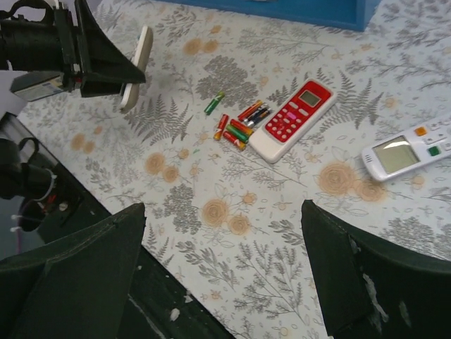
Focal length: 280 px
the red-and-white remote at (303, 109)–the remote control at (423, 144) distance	147mm
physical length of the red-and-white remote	129mm
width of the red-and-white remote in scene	51mm
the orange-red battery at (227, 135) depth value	423mm
